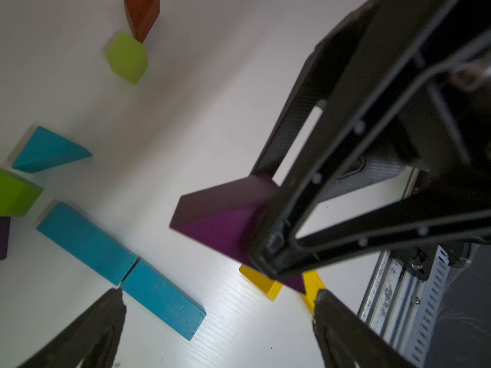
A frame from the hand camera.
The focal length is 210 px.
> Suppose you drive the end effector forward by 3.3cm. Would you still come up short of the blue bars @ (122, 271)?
yes
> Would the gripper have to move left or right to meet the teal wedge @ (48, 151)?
left
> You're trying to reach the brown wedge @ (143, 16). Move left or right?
left
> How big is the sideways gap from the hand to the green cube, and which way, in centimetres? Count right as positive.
-9.6
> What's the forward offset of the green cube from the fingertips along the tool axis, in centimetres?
18.7
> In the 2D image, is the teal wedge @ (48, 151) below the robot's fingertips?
no
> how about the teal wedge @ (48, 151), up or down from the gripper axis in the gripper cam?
up
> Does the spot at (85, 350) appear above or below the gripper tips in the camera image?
below
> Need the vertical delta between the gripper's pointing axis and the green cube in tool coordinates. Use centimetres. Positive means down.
-10.1
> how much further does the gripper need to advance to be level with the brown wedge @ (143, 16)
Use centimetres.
22.0
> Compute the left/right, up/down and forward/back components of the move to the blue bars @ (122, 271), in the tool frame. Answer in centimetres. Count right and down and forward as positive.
[-9.5, 7.6, 8.3]
